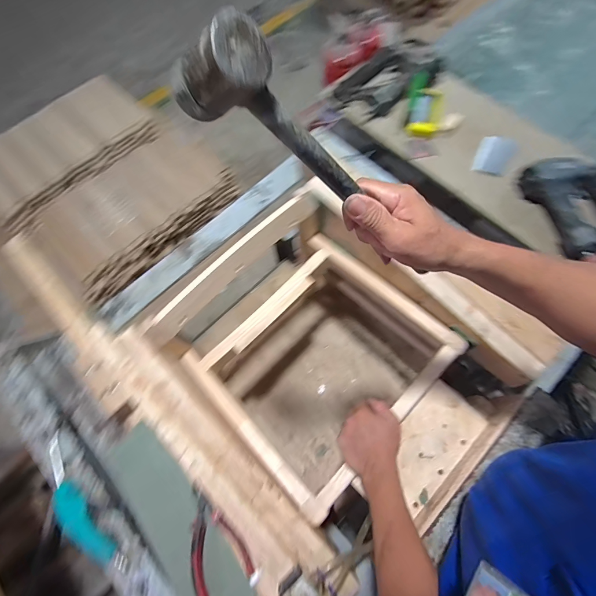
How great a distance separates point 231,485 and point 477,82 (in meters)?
1.28

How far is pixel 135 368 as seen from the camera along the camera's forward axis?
0.55m

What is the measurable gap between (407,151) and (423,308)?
35.5 centimetres

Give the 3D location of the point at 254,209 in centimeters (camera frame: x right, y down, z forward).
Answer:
(-11.6, -23.8, 87.3)

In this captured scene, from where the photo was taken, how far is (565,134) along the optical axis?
0.94 metres

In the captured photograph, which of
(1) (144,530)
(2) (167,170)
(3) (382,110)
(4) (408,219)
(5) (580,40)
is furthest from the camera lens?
(2) (167,170)

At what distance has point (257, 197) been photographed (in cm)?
87.7

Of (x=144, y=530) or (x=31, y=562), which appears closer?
(x=144, y=530)

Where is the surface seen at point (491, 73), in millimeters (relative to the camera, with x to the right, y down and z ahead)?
(635, -737, 1068)

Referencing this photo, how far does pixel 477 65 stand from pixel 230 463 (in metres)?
1.39

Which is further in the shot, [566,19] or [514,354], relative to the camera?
[566,19]

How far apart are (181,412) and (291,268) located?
75.3cm

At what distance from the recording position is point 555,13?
1.11 m

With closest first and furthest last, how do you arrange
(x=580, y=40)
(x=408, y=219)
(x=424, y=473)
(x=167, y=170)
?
(x=408, y=219) → (x=424, y=473) → (x=580, y=40) → (x=167, y=170)

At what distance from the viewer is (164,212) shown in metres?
1.33

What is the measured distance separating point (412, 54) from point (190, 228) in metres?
1.03

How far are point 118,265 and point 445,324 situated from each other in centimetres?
119.3

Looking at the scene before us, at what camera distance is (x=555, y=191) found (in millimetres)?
635

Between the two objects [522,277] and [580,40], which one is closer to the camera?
[522,277]

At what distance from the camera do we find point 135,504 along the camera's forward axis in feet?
1.74

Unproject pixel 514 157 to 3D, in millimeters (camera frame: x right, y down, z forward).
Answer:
(459, -298, 691)

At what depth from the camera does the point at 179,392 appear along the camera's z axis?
54.4 centimetres

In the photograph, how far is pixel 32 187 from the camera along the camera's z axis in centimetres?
141.1
